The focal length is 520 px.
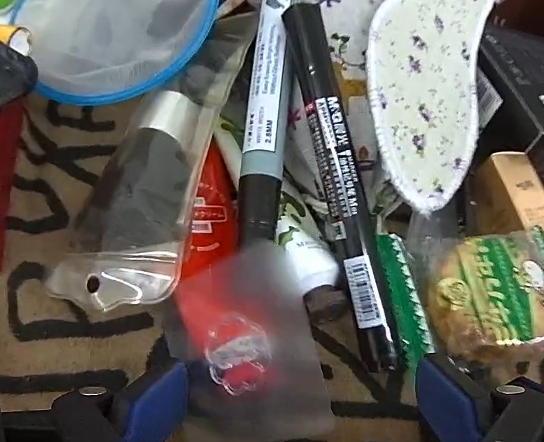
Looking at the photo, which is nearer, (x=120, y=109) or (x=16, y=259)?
(x=16, y=259)

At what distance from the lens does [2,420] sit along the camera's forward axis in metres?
0.08

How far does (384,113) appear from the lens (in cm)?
19.4

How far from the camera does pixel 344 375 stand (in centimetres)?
18.3

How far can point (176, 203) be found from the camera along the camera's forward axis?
17.1 centimetres

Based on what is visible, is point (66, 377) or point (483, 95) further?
point (483, 95)

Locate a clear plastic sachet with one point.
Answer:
(257, 361)

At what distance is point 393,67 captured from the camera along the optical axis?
0.21 meters

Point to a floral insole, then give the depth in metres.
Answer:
[432,66], 0.231 metres

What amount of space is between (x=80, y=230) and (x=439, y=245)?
15.1cm

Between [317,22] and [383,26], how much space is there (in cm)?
3.6

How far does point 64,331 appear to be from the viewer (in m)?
0.16

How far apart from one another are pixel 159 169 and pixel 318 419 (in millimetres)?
101

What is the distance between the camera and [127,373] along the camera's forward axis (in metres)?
0.16

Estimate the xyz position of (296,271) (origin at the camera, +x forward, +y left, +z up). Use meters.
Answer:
(0.185, -0.009, -0.018)

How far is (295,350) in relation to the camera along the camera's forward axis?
16.6cm

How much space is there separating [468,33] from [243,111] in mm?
139

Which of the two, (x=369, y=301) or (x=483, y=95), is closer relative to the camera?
(x=369, y=301)

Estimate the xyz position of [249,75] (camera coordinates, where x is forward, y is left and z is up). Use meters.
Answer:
(0.212, 0.010, 0.061)
